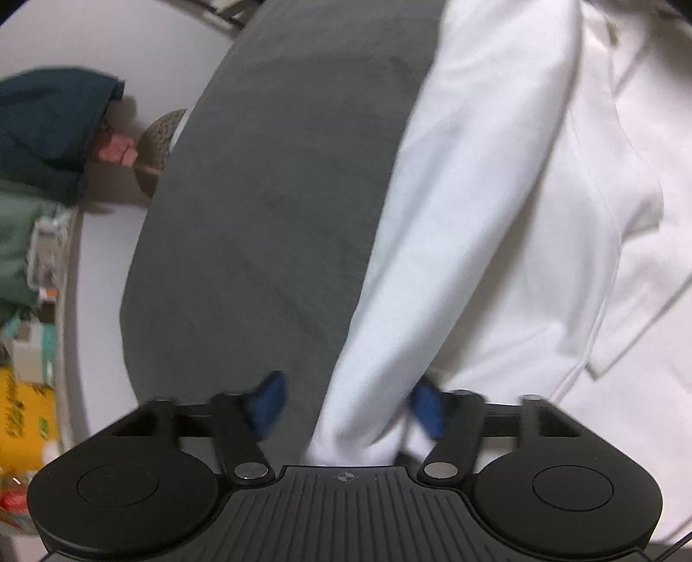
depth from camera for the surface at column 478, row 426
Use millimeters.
Along the camera's viewing axis, the surface at column 478, row 426 is 78 millimetres out.
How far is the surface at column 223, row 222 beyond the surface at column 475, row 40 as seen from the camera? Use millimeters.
The surface at column 223, row 222 sits deeper in the scene than the surface at column 475, row 40, by 227 millimetres.
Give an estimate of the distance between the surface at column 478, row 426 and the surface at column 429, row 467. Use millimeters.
Measured point to point, the surface at column 478, row 426 and the surface at column 429, row 467 are 24 millimetres apart.
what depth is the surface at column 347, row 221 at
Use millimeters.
Relative to the camera, the surface at column 347, row 221 sits at a depth of 253 millimetres.
